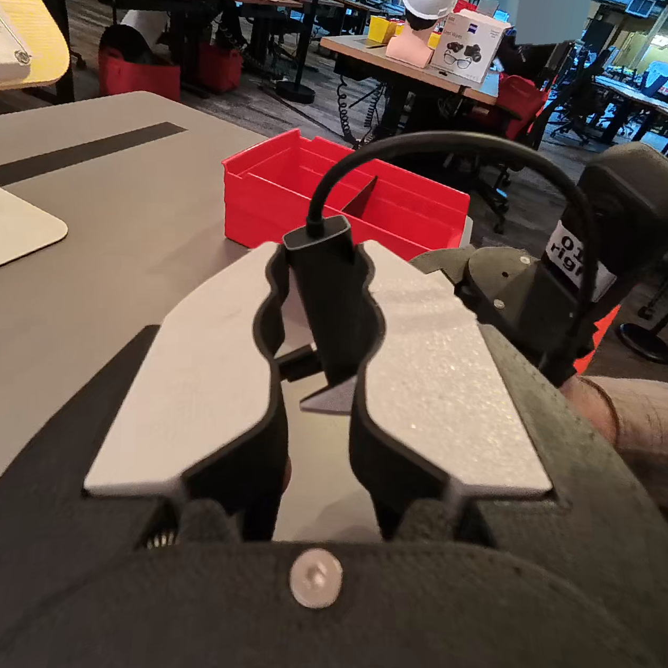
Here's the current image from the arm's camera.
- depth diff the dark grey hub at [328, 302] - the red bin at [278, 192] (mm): -317
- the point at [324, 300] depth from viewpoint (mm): 142
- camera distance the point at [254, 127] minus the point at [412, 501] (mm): 2776
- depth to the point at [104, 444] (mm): 69
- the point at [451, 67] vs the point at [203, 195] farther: point at [451, 67]
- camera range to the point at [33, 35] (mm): 373
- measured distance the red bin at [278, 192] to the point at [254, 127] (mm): 2775
